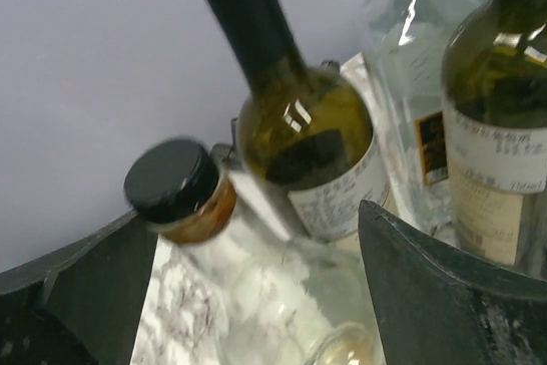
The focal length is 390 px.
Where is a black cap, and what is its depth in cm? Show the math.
Position in the image: (171, 180)
Opposite edges: (137, 212), (205, 150)
Span in pixels = sqrt((205 - 137)^2 + (212 - 150)^2) = 92 px
True span ≈ 2.6 cm
Depth = focal length * true span / span in pixels = 390 * 2.6 / 92 = 11.0 cm
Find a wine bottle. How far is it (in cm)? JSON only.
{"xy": [516, 58], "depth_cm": 16.2}
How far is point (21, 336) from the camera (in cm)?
7.0
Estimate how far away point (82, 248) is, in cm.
10.1
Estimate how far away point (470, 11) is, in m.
0.220
